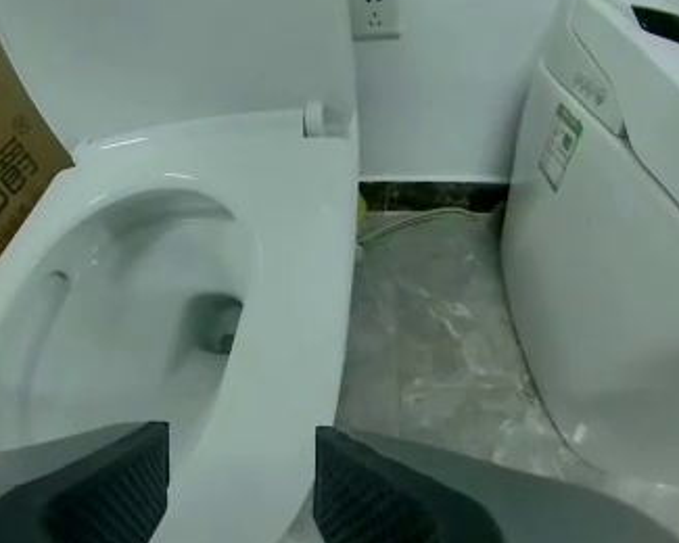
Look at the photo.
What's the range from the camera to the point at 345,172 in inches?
9.5 inches
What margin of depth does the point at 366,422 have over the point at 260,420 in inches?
14.5 inches
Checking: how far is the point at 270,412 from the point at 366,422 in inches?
16.3 inches
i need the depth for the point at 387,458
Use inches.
2.9 inches
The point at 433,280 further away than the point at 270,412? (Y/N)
Y
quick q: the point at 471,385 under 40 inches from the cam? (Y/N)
Y
